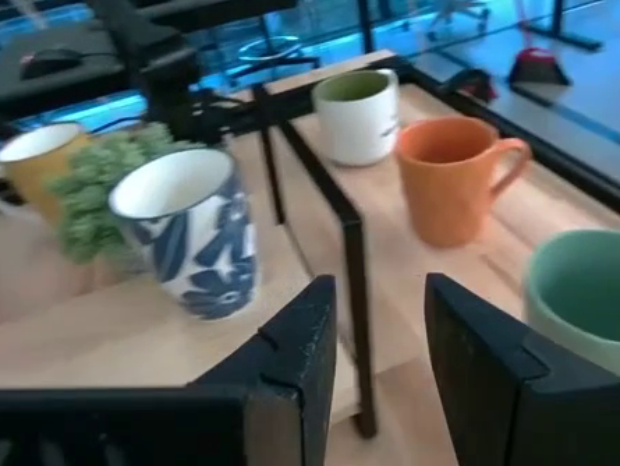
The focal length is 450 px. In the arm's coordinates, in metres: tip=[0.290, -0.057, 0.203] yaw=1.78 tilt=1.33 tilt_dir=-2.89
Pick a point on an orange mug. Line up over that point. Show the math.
Orange mug: pixel (450, 149)
Where the gripper would land: below the image
Error right in the image ~ 0.073 m
Error up in the image ~ 0.312 m
Image right, in the arm's axes = (cos(yaw), sin(yaw)) = (cos(1.78), sin(1.78)) = (-0.208, 0.978)
Image up, in the arm's axes = (-sin(yaw), cos(yaw)) = (-0.978, -0.208)
Move = error right * image right + error up * image up = 0.073 * (-0.208, 0.978) + 0.312 * (-0.978, -0.208) = (-0.320, 0.006) m
Goal = tip + move = (0.290, -0.057) + (-0.320, 0.006) = (-0.030, -0.051) m
Length of the move = sqrt((-0.320)**2 + 0.006**2) = 0.320 m
Lined up already (within 0.02 m)? 0.320 >= 0.02, so no
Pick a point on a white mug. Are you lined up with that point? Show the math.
White mug: pixel (357, 116)
Where the gripper would land: below the image
Error right in the image ~ -0.013 m
Error up in the image ~ 0.410 m
Image right, in the arm's axes = (cos(yaw), sin(yaw)) = (cos(1.78), sin(1.78)) = (-0.208, 0.978)
Image up, in the arm's axes = (-sin(yaw), cos(yaw)) = (-0.978, -0.208)
Move = error right * image right + error up * image up = -0.013 * (-0.208, 0.978) + 0.410 * (-0.978, -0.208) = (-0.398, -0.098) m
Goal = tip + move = (0.290, -0.057) + (-0.398, -0.098) = (-0.108, -0.155) m
Length of the move = sqrt((-0.398)**2 + (-0.098)**2) = 0.410 m
Lined up (within 0.02 m)? 0.410 >= 0.02, so no
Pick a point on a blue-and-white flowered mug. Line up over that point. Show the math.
Blue-and-white flowered mug: pixel (169, 219)
Where the gripper would land: below the image
Error right in the image ~ -0.123 m
Error up in the image ~ 0.138 m
Image right, in the arm's axes = (cos(yaw), sin(yaw)) = (cos(1.78), sin(1.78)) = (-0.208, 0.978)
Image up, in the arm's axes = (-sin(yaw), cos(yaw)) = (-0.978, -0.208)
Move = error right * image right + error up * image up = -0.123 * (-0.208, 0.978) + 0.138 * (-0.978, -0.208) = (-0.109, -0.149) m
Goal = tip + move = (0.290, -0.057) + (-0.109, -0.149) = (0.181, -0.206) m
Length of the move = sqrt((-0.109)**2 + (-0.149)**2) = 0.185 m
Lined up already (within 0.02 m)? 0.185 >= 0.02, so no
